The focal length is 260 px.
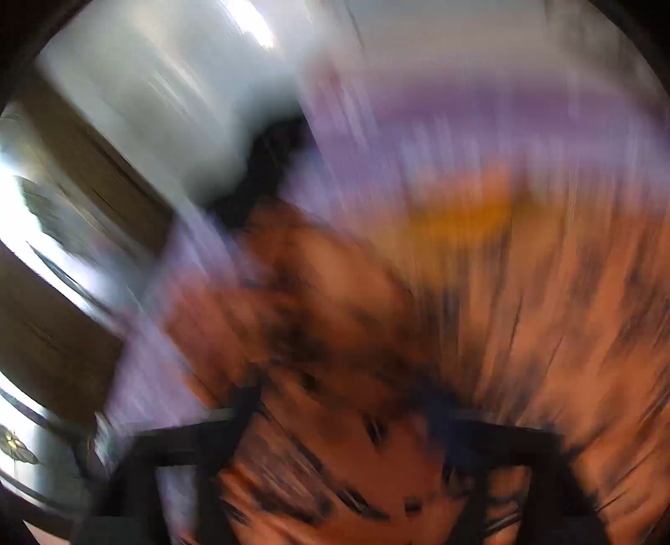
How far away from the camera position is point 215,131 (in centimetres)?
68.6

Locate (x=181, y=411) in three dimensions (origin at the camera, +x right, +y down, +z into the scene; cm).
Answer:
(-21.4, 15.5, 27.3)

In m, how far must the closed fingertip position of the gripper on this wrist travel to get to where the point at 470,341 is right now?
0.092

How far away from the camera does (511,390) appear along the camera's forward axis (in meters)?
0.129

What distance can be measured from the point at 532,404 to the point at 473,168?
0.228 m

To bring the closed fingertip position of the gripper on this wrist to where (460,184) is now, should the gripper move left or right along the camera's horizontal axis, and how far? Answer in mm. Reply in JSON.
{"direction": "right", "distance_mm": 117}

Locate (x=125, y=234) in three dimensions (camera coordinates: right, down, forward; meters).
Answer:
(-0.945, -0.265, 0.817)

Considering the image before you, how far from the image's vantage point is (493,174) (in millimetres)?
210

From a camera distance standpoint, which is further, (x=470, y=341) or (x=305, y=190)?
(x=305, y=190)

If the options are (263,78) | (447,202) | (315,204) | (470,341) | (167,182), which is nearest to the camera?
(470,341)

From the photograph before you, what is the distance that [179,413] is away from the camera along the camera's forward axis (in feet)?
0.899

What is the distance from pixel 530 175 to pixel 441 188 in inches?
3.89

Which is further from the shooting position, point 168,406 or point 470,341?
point 168,406

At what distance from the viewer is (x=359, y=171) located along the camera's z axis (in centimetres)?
31.9

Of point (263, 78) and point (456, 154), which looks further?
point (263, 78)

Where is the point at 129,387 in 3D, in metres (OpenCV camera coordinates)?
(-0.498, 0.217, 0.426)

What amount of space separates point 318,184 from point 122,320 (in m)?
1.100

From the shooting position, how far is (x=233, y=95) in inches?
22.18

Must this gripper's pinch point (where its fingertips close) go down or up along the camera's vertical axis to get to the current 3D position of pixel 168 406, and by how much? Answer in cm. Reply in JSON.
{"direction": "down", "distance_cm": 12.9}

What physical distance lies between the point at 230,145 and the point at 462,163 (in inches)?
32.02

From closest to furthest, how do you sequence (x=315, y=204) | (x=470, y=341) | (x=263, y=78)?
(x=470, y=341)
(x=315, y=204)
(x=263, y=78)

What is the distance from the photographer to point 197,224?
0.615 m

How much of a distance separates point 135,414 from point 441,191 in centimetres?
61.8

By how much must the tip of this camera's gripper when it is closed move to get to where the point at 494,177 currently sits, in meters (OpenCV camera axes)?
(0.150, -0.154, 0.078)

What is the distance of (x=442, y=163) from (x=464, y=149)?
0.116 ft

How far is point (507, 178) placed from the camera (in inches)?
7.85

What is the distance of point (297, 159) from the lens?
418mm
